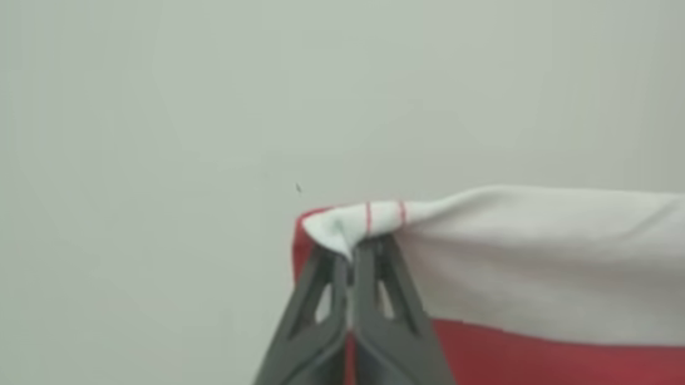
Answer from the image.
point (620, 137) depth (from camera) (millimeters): 656
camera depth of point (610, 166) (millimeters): 657
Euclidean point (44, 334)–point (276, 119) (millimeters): 297
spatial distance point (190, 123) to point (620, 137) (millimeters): 450
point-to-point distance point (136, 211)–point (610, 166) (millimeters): 494
